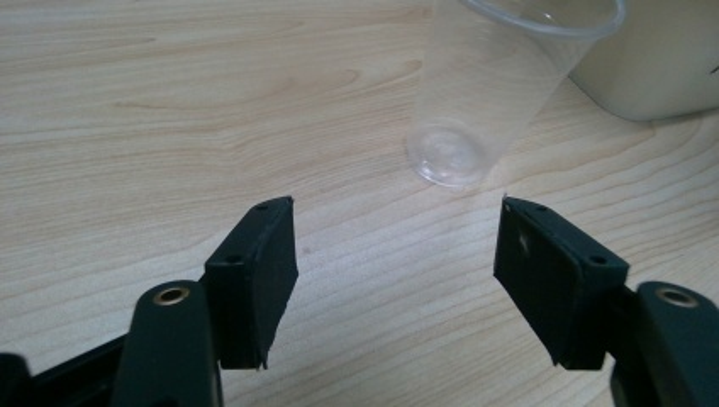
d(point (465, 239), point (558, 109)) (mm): 135
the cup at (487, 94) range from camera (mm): 143
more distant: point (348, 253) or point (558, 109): point (558, 109)
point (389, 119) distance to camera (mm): 219
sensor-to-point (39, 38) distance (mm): 219
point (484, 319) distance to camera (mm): 157
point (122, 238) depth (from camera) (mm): 156
